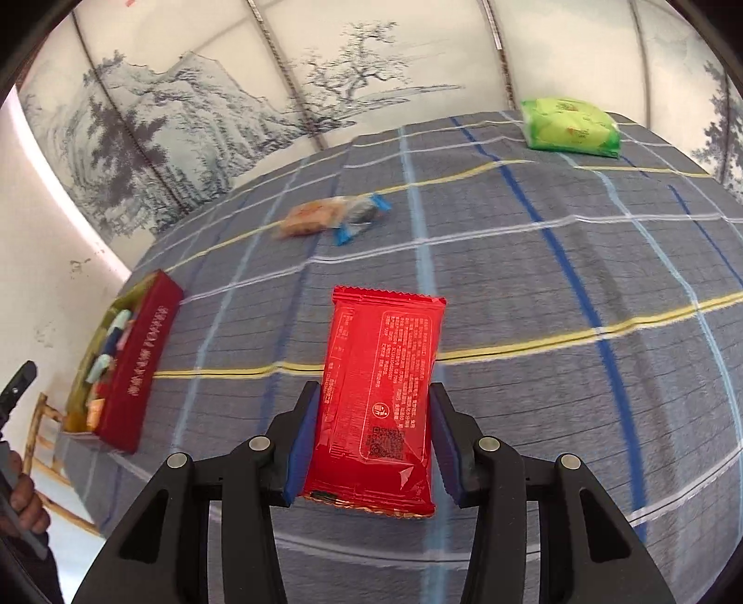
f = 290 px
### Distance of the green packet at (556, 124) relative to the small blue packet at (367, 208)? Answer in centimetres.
26.6 cm

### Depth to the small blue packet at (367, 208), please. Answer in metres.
0.257 m

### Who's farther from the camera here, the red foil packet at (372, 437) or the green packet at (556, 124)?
the green packet

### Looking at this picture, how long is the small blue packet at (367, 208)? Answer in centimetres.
5.9 cm

